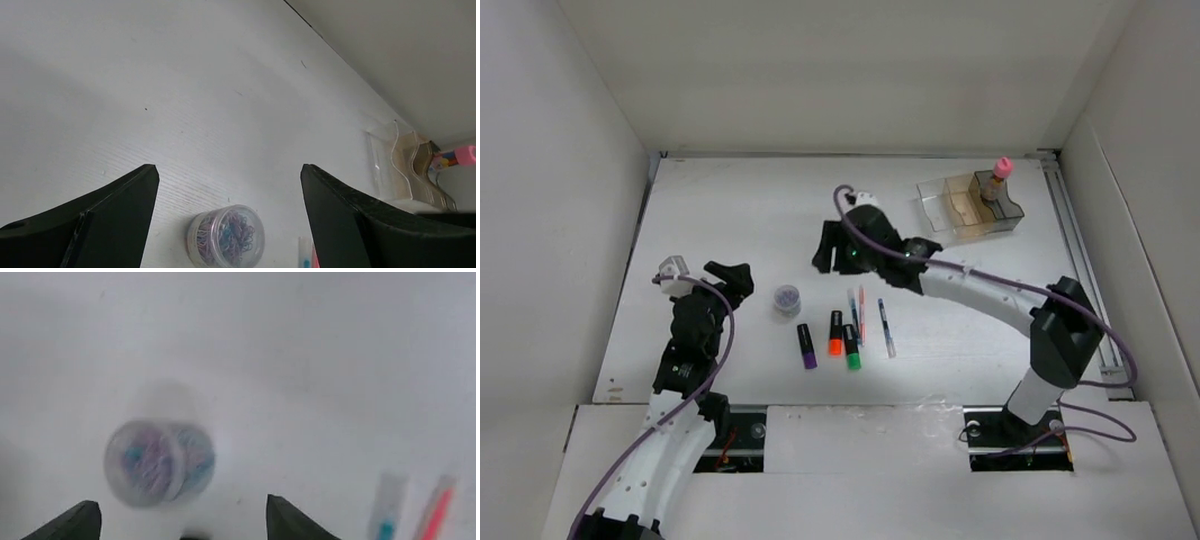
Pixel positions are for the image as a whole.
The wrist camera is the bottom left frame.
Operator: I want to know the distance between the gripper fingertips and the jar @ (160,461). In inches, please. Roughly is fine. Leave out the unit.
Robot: 5
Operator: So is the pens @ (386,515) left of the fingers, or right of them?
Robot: right
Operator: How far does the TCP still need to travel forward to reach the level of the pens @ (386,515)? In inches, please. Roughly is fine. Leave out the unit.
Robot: 2
